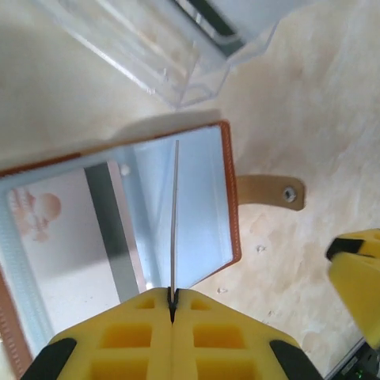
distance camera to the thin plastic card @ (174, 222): 183 millimeters.
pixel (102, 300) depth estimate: 163 millimeters.
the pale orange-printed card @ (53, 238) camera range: 142 millimeters.
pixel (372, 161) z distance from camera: 400 millimeters.
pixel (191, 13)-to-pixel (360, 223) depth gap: 254 millimeters.
